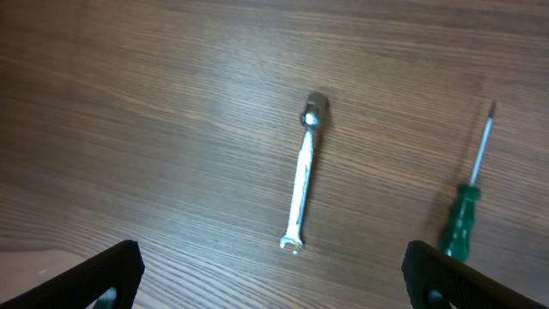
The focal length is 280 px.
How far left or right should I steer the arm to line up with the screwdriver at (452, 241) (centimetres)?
13 cm right
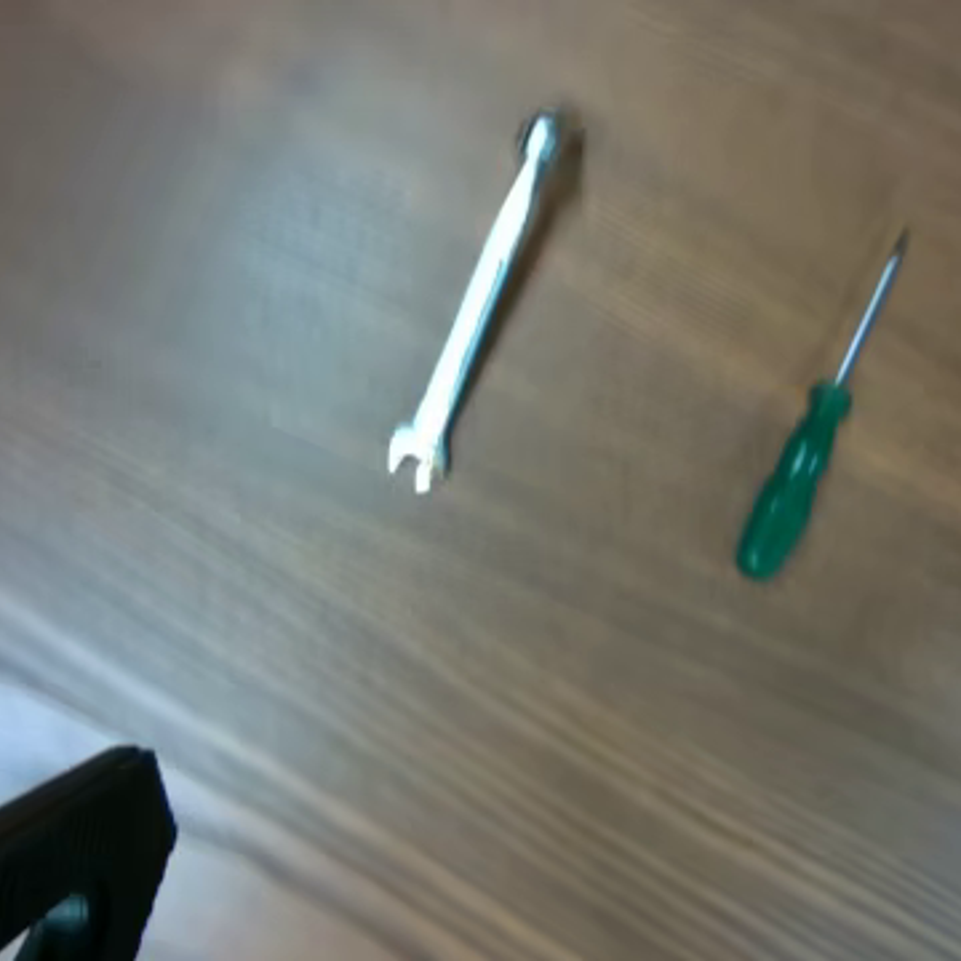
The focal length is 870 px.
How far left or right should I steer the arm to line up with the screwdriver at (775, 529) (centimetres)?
7 cm right
